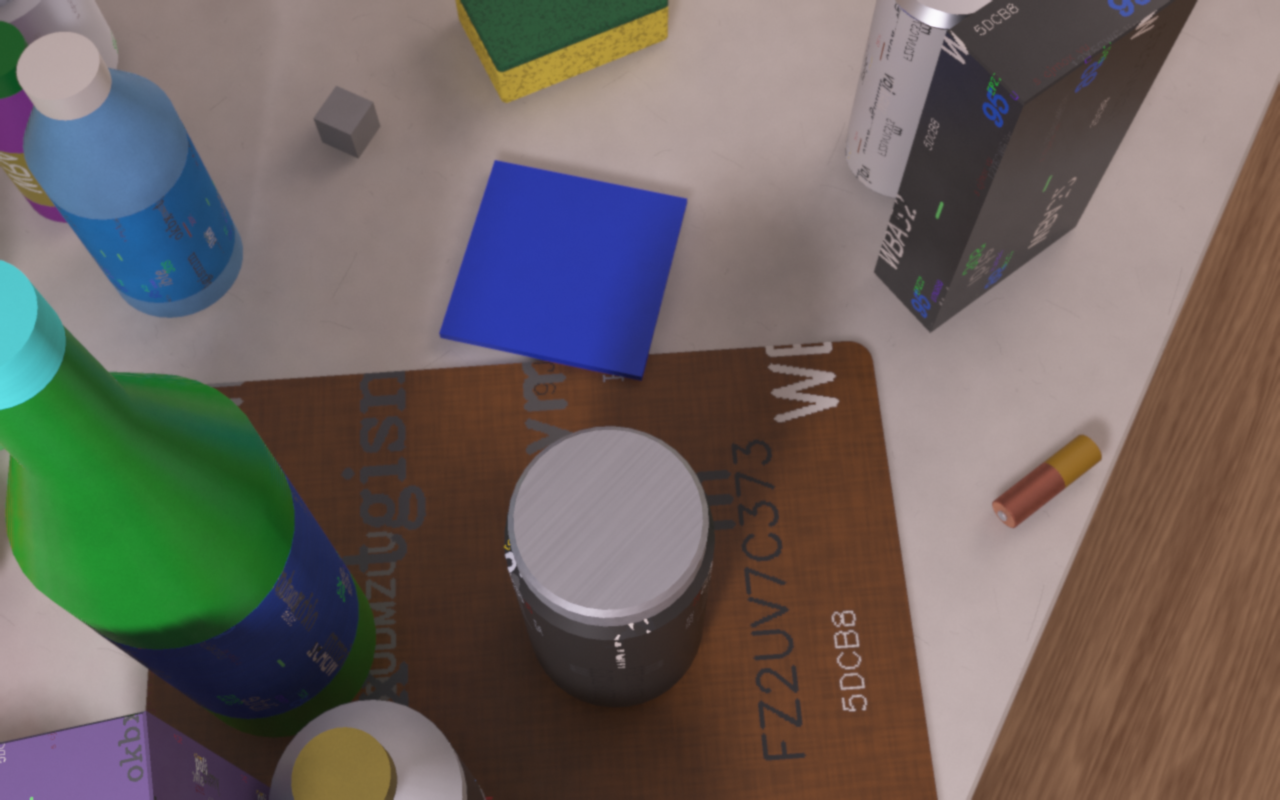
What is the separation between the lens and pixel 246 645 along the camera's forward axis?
0.47 meters

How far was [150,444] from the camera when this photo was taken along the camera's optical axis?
0.38m

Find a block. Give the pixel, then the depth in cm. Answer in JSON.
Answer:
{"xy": [347, 122], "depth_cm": 67.5}

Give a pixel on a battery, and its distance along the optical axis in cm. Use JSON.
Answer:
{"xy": [1047, 481], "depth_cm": 61.2}

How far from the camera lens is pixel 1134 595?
4.099ft

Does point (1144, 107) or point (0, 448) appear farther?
point (1144, 107)

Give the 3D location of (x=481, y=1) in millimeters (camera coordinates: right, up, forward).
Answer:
(-75, 187, 688)

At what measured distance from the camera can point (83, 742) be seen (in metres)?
0.38

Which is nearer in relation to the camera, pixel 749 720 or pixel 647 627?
pixel 647 627

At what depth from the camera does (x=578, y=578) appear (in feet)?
1.53

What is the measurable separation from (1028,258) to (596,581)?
300 millimetres

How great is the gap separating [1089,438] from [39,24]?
0.49 m

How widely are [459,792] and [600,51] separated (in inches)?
14.56

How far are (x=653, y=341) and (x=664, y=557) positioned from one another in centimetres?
20.0

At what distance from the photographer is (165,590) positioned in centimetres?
40.7

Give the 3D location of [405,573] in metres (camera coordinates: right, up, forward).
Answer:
(-0.098, -0.072, 0.609)

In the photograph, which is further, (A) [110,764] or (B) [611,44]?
(B) [611,44]

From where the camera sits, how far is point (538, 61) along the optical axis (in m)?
0.68

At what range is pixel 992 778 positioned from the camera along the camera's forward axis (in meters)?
1.19
